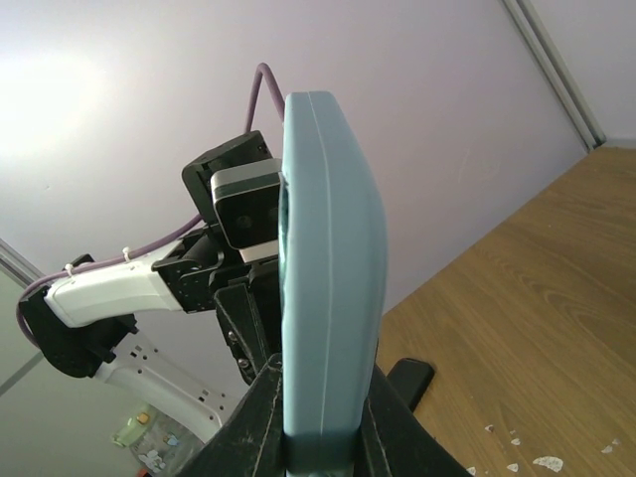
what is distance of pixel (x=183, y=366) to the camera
Approx. 85.5 centimeters.
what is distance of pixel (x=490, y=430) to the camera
Approx. 44.1 centimeters.
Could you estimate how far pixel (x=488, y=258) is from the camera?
Approx. 68.8 centimeters.
